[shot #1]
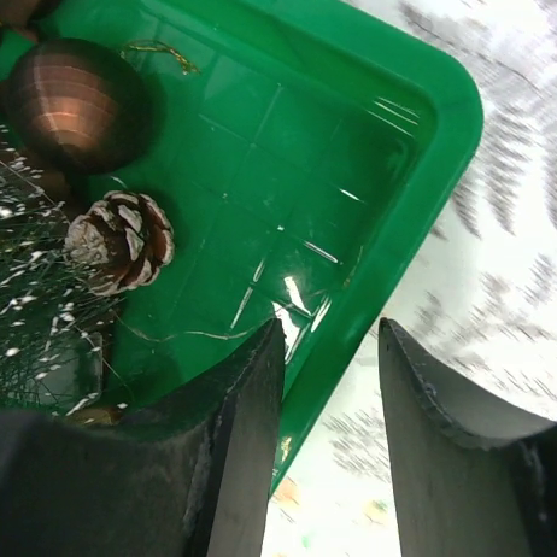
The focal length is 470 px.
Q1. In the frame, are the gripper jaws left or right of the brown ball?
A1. right

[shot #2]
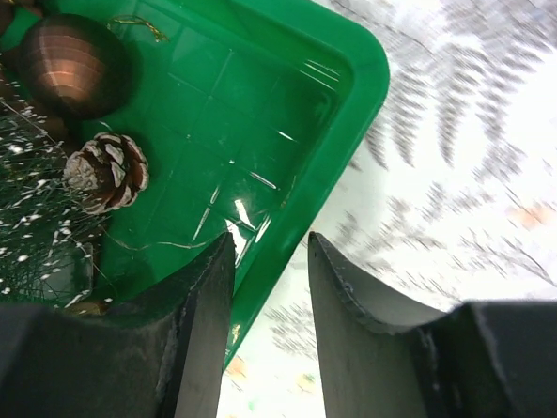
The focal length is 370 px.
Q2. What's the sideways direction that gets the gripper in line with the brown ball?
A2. left

